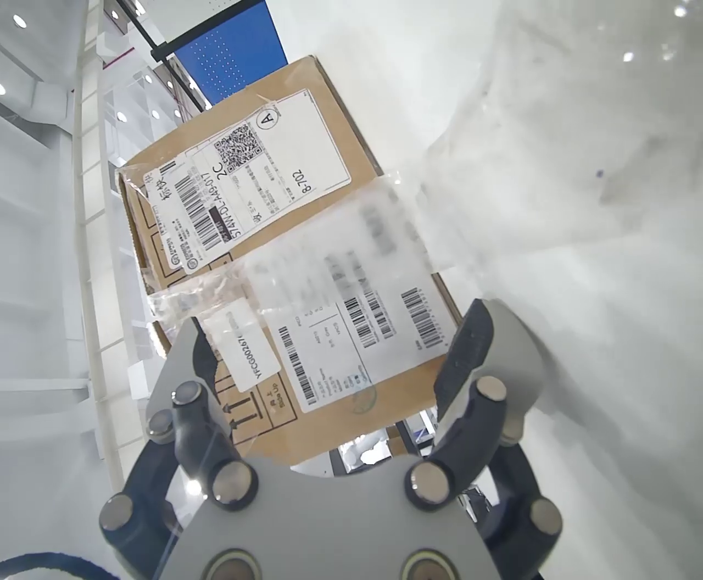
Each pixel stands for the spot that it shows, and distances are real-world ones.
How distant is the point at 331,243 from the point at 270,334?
0.204 ft

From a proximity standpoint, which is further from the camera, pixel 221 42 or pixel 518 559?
pixel 221 42

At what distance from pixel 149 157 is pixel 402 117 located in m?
0.183

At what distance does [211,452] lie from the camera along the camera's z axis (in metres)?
0.065

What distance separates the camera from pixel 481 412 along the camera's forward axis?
6.9 centimetres

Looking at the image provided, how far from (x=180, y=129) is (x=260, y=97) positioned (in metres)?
0.061

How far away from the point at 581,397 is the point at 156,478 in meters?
0.118

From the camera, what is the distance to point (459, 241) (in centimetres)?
10.1

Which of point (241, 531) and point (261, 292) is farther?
point (261, 292)

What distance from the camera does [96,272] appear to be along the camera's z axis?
3447 mm

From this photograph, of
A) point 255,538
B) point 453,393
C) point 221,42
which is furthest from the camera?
point 221,42

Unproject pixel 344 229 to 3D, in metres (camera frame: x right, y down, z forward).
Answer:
(-0.001, -0.033, 0.145)

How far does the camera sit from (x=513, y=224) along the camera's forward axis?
6.8cm

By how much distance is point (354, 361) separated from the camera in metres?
0.144

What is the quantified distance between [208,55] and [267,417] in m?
2.359

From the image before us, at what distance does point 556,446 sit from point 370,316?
9.5cm

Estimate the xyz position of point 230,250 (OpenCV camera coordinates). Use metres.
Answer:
(-0.070, -0.025, 0.160)

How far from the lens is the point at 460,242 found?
3.99 inches

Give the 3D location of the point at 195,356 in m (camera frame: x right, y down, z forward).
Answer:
(-0.054, 0.024, 0.096)

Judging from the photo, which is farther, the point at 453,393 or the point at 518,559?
the point at 453,393

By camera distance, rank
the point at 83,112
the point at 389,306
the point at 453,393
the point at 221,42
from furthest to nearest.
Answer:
the point at 83,112
the point at 221,42
the point at 389,306
the point at 453,393

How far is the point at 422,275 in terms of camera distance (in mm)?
139

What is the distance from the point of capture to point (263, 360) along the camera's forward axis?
0.153 metres
